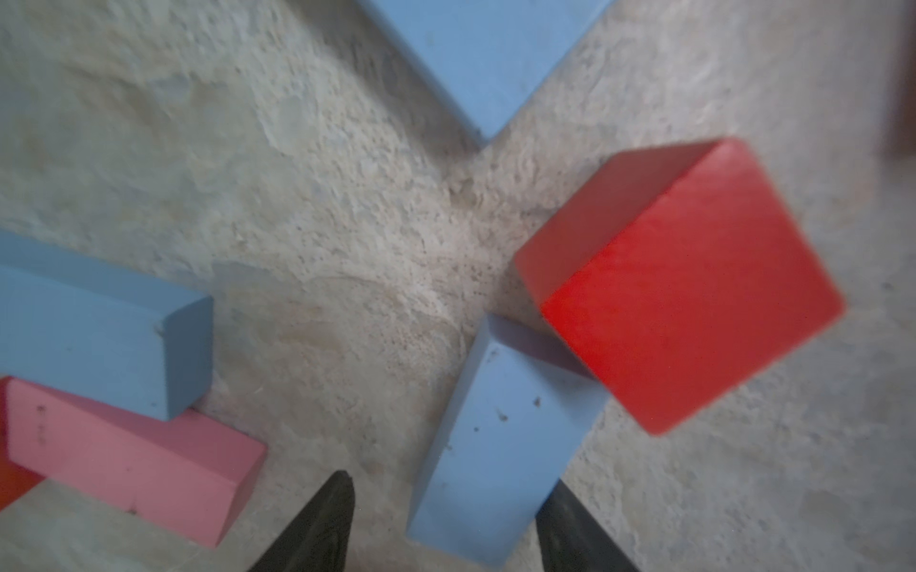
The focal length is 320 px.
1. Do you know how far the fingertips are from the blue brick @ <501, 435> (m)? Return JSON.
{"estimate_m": 0.035}
